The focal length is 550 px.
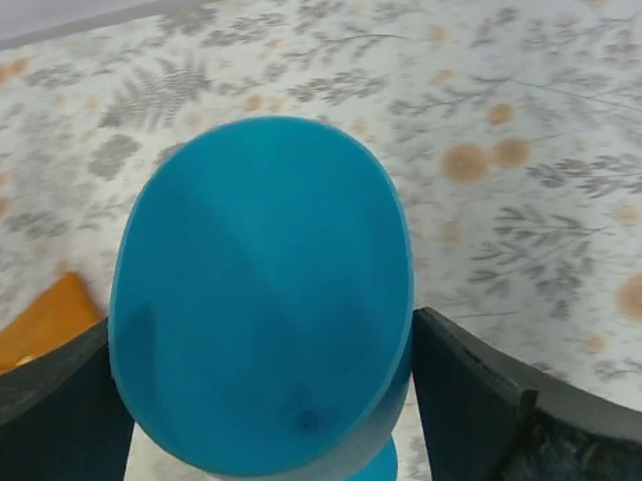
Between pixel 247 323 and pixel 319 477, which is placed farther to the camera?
pixel 247 323

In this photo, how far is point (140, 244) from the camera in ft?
0.441

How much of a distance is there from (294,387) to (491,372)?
9.0 cm

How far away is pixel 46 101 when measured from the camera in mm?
692

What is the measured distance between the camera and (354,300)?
16.1cm

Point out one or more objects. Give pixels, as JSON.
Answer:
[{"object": "blue wine glass", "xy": [262, 280]}]

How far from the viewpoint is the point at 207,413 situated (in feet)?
0.479

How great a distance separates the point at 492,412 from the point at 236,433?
8.2cm

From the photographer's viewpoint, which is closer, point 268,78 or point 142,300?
point 142,300

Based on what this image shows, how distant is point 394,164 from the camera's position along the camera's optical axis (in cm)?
52.9

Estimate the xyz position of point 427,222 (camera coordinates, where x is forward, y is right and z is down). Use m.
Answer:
(0.507, 0.097, -0.016)

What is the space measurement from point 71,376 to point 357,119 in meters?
0.489

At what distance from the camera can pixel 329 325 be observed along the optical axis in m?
0.168

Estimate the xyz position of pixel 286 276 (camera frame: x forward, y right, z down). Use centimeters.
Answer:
(16.6, -1.1, 1.1)

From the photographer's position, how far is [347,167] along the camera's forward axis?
144 mm

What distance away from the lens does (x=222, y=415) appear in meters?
0.152

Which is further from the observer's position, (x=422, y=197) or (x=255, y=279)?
(x=422, y=197)

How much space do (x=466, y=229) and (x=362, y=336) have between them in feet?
1.165
